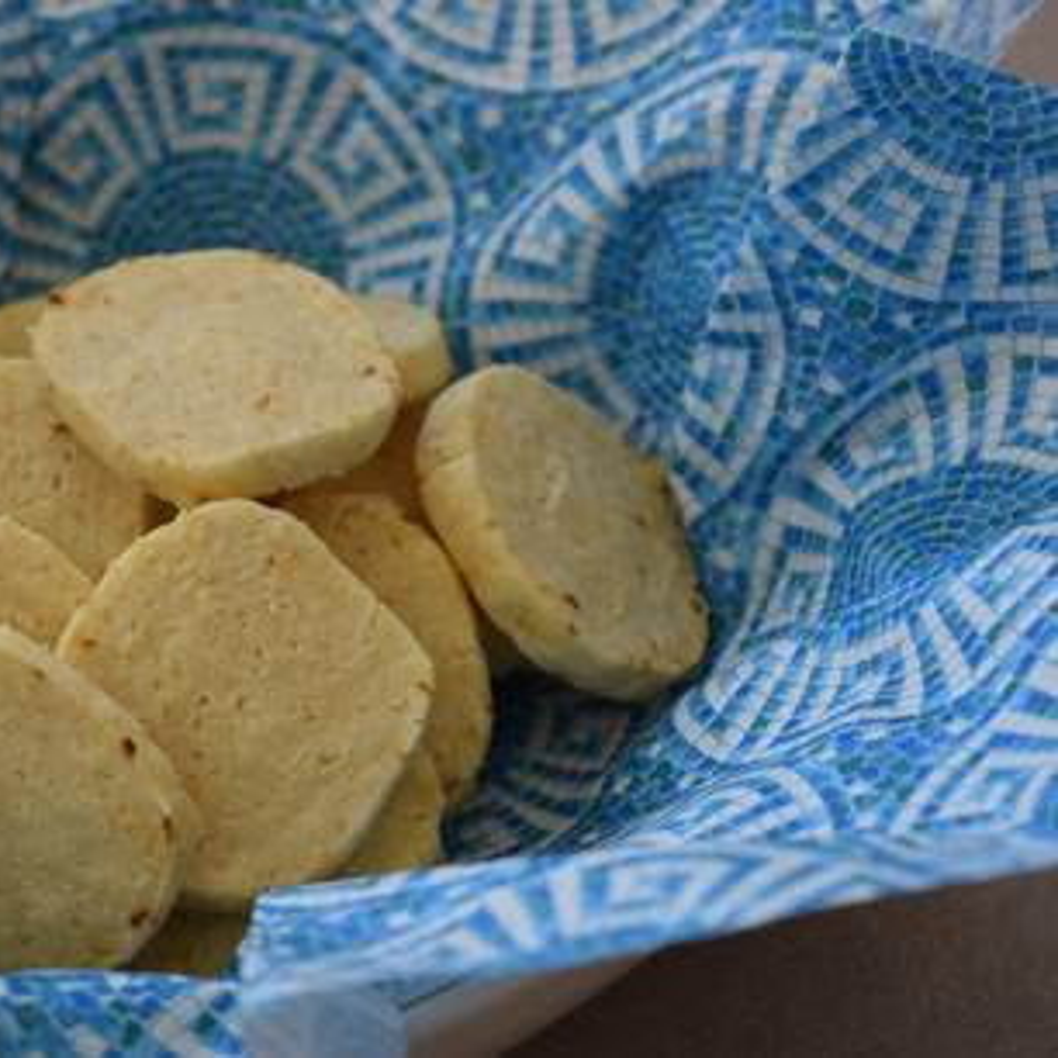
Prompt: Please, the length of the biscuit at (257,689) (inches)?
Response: Approx. 1.8 in.

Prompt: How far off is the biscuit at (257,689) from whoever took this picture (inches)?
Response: Approx. 14.6 in.

